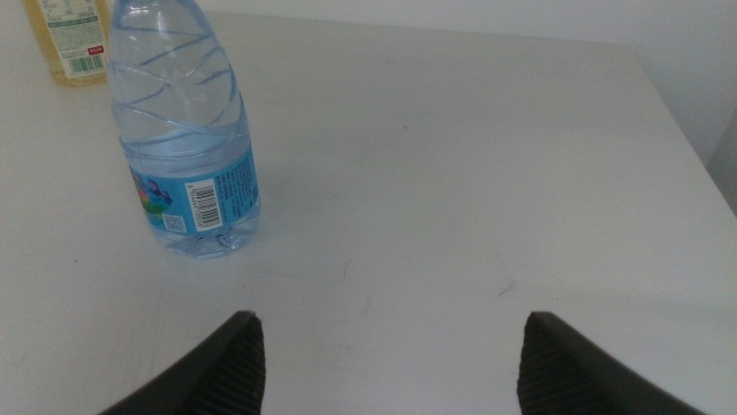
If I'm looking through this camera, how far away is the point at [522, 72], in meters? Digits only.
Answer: 0.515
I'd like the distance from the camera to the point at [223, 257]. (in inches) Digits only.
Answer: 11.9
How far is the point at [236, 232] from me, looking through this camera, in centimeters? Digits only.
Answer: 29.5
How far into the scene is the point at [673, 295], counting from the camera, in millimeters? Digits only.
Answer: 287
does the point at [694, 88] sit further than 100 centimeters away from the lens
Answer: No.
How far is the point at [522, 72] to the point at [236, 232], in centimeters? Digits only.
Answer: 35.1
